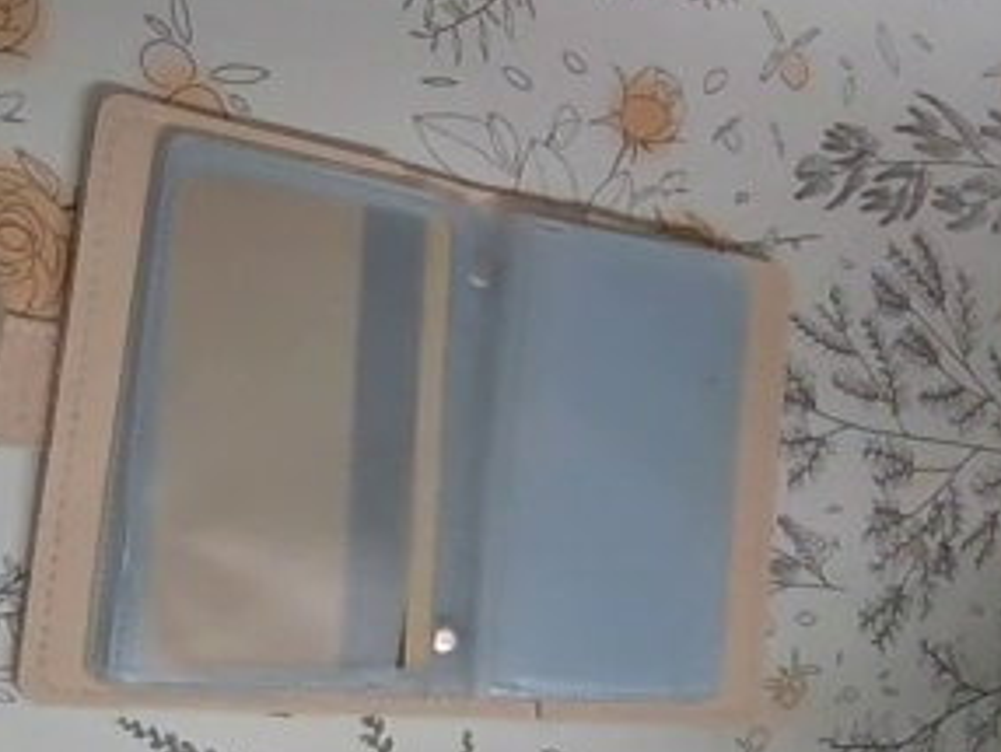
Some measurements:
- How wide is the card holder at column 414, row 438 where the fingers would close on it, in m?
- 0.100 m.
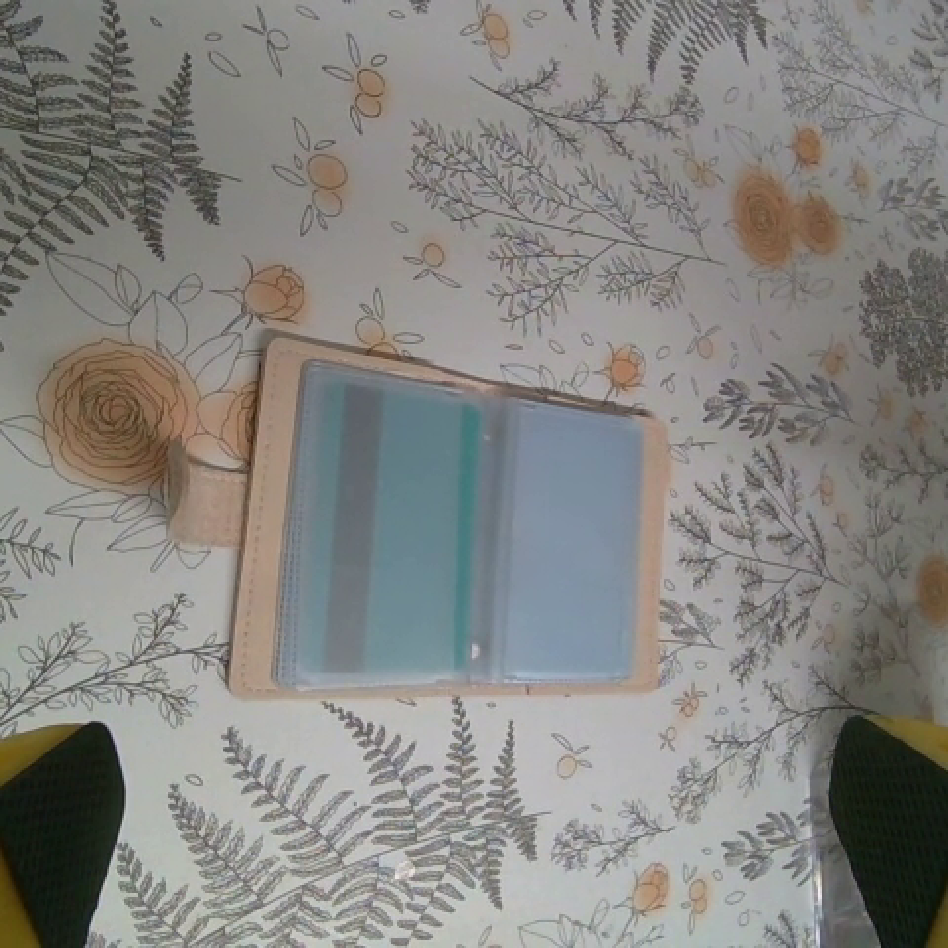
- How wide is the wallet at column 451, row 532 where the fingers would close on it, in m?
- 0.105 m.
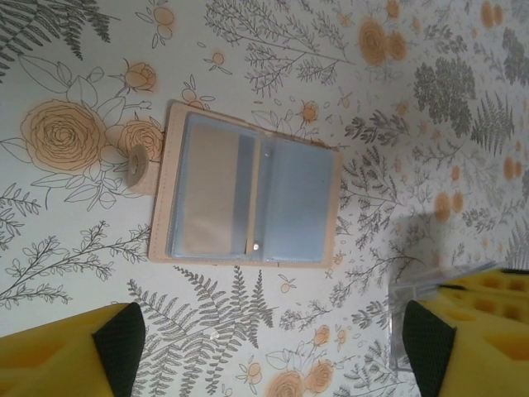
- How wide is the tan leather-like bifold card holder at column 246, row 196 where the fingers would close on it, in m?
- 0.102 m.
